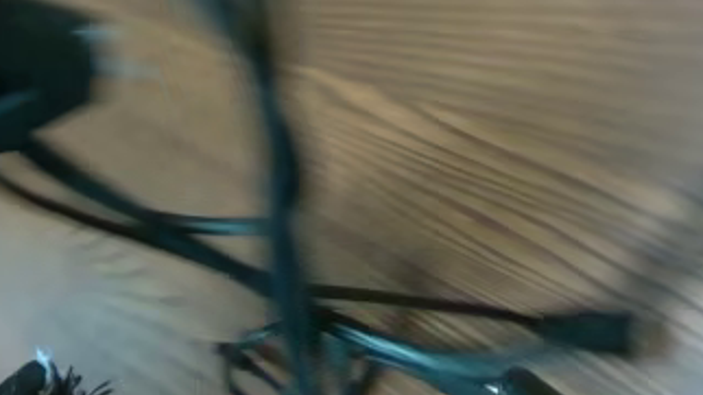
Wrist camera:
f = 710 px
Operator: Estimate the true distance between the spot at pixel 435,365 and the spot at pixel 311,127.
Robot: around 151mm
Operator: depth from camera for the spot at pixel 335,108
Robot: around 395mm
Operator: If I'm looking through this camera, how far away is the spot at pixel 642,116?
Robot: around 287mm
Operator: depth from camera for the spot at pixel 435,365
Robot: around 324mm
Operator: Looking at this photo, is the spot at pixel 597,337 farther from the camera than the spot at pixel 230,149? Reply YES or NO.
Robot: NO
Operator: What's the distance to the spot at pixel 671,208 from the camera position?
Robot: around 274mm
Operator: i need the depth for the spot at pixel 311,127
Robot: around 403mm
Operator: Estimate, in the real 3D scene, the distance from the spot at pixel 671,208 to the spot at pixel 642,116.
Robot: around 38mm
